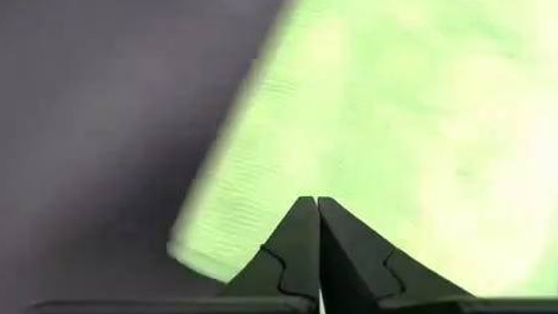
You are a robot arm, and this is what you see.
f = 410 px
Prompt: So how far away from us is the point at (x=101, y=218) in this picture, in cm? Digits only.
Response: 15.5

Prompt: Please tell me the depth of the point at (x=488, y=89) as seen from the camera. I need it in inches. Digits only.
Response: 7.9

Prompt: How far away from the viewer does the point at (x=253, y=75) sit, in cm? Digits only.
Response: 16.9

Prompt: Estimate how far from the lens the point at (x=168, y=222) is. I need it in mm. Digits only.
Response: 161

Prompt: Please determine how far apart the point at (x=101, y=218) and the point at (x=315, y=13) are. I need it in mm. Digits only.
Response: 122

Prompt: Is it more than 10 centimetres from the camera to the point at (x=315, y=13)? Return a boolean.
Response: True

